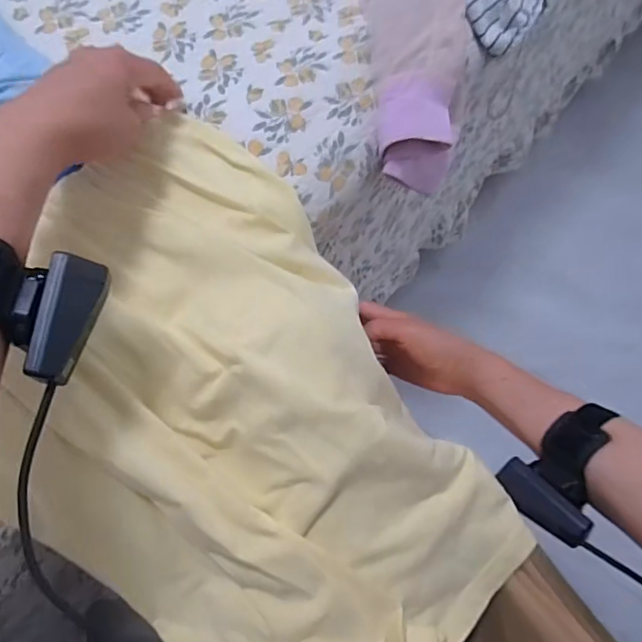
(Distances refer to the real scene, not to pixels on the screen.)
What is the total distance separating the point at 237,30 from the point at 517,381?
38.8 cm

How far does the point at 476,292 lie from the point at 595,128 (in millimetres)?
409

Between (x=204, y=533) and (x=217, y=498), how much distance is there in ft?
0.078

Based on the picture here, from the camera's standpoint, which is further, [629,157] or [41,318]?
[629,157]

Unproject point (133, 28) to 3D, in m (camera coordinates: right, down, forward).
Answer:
(-0.170, -0.260, 0.463)

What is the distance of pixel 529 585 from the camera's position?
15.23 inches

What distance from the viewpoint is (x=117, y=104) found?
327mm

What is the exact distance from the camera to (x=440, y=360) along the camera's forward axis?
0.464 metres

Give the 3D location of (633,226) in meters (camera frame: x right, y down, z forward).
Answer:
(0.592, -0.176, 1.086)

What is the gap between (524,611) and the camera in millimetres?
381

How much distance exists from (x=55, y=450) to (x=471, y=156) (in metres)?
0.608

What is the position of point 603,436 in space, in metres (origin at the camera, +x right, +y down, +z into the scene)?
(0.198, 0.084, 0.388)

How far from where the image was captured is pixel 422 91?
42.9 centimetres

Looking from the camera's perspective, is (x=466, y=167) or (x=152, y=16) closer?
(x=152, y=16)

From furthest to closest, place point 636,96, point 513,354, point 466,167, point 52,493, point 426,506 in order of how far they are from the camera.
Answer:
point 636,96 → point 513,354 → point 466,167 → point 426,506 → point 52,493

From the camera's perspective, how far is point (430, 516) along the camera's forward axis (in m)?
0.385

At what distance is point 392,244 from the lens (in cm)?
65.6

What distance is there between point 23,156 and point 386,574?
35.5cm

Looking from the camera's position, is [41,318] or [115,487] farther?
[115,487]

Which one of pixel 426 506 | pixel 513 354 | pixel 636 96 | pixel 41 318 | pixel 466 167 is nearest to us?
pixel 41 318

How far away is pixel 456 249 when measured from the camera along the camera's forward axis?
1.081 m

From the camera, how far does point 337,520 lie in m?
0.349

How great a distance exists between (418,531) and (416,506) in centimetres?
1.9
